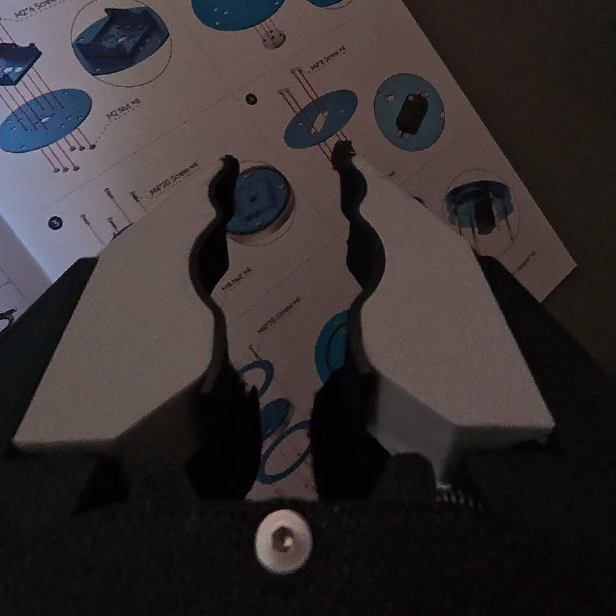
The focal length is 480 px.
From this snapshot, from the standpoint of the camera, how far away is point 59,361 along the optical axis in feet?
0.248

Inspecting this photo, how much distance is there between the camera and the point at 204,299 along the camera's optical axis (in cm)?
8.8

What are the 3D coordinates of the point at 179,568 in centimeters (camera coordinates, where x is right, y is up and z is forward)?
(-1.3, -2.4, 5.4)

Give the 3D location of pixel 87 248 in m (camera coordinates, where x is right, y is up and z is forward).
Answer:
(-0.086, 0.026, 0.185)

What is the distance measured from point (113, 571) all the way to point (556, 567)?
0.044 meters

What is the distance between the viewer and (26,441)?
0.067 metres

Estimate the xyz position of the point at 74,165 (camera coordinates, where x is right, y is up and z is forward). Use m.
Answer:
(-0.092, 0.058, 0.180)

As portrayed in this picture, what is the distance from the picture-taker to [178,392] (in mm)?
72

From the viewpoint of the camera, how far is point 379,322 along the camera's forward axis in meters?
0.083

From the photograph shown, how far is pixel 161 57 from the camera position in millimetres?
187

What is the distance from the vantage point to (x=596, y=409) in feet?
0.239

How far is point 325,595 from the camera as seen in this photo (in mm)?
53

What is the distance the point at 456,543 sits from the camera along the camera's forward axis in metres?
0.057
